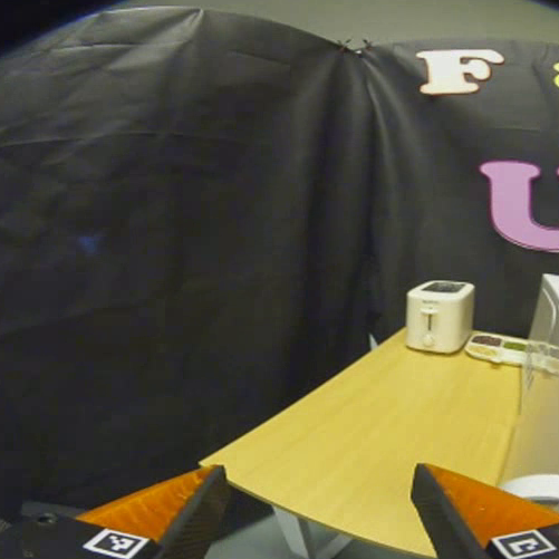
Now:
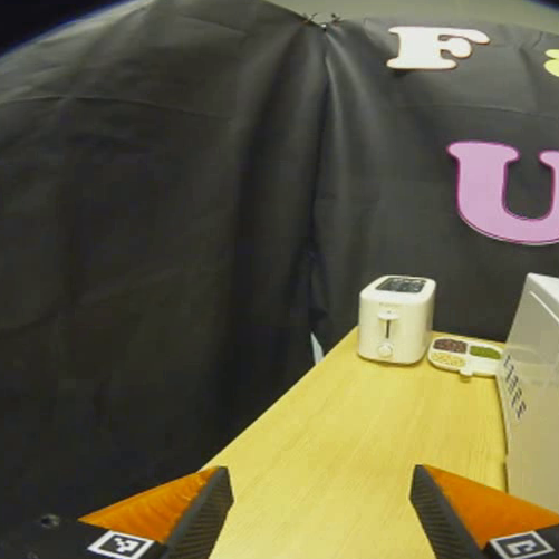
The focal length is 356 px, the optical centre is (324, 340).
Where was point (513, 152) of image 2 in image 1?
[535, 169]
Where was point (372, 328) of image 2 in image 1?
[416, 322]
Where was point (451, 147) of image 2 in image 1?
[482, 167]
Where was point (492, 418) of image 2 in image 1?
[513, 401]
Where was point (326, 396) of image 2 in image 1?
[370, 380]
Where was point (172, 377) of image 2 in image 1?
[249, 357]
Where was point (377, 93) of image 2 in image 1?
[416, 117]
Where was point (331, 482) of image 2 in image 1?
[370, 429]
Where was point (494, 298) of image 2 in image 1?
[527, 300]
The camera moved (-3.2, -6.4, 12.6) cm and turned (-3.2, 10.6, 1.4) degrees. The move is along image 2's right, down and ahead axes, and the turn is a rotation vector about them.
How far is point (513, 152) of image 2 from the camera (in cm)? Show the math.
In image 1: (535, 169)
Lens distortion: too large to triangulate
Estimated depth ≈ 57.6 cm
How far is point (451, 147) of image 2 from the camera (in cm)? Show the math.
In image 1: (482, 167)
Lens distortion: too large to triangulate
Estimated depth ≈ 63.9 cm
